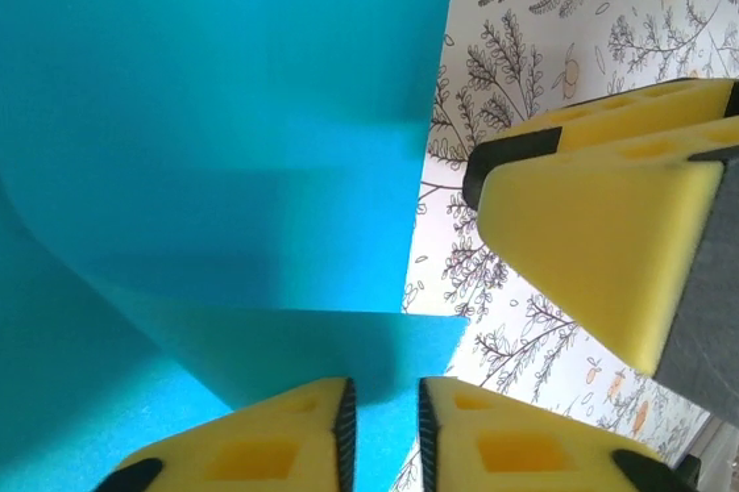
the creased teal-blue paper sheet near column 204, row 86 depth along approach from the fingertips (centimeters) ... 2.7
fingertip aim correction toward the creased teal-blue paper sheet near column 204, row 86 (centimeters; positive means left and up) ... (+3.4, +5.1)
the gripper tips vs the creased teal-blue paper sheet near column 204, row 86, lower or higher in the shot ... lower
